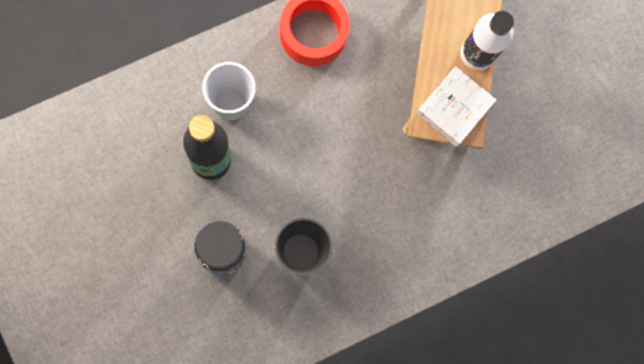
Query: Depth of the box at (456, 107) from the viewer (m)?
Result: Approximately 1.33 m
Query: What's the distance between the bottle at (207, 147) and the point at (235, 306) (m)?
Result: Approximately 0.27 m
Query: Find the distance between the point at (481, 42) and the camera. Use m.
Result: Approximately 1.28 m
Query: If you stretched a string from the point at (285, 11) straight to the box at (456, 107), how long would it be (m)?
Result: Approximately 0.29 m
